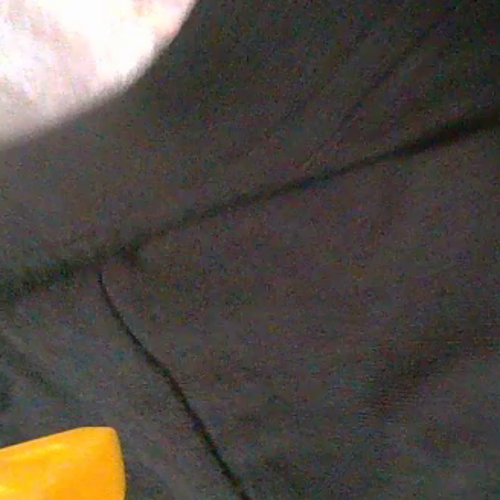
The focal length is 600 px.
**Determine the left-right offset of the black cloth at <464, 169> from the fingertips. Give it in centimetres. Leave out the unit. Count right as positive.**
2.0

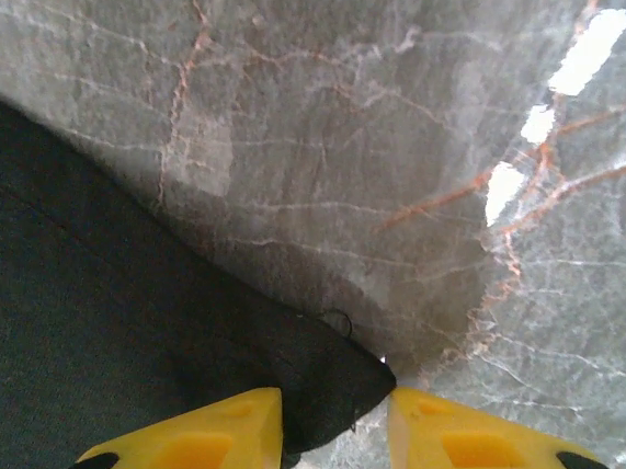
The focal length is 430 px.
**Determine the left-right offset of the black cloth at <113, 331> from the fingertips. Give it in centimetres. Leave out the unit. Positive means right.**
-4.6

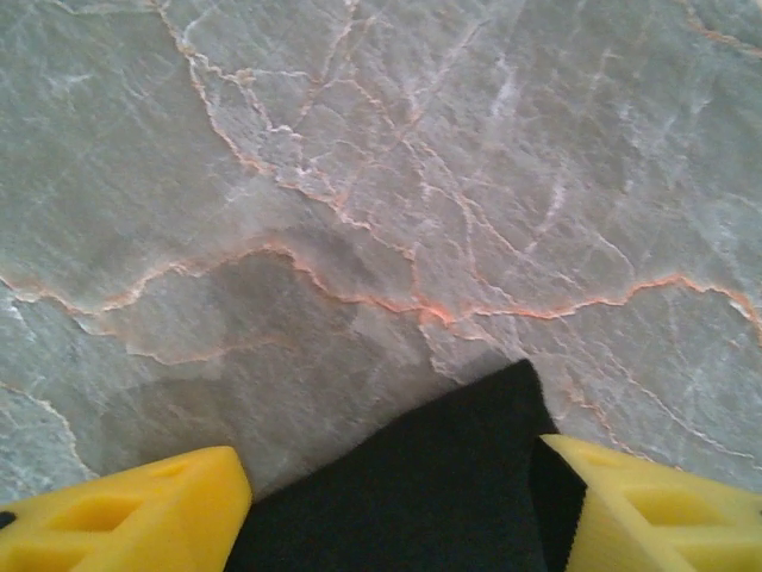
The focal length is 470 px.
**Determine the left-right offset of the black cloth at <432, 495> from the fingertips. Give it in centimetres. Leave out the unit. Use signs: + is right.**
1.1

